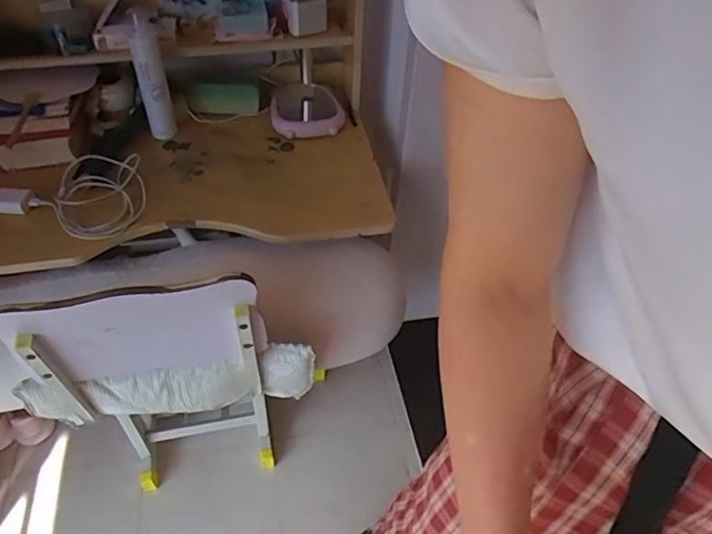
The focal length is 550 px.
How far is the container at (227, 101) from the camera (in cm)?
114.0
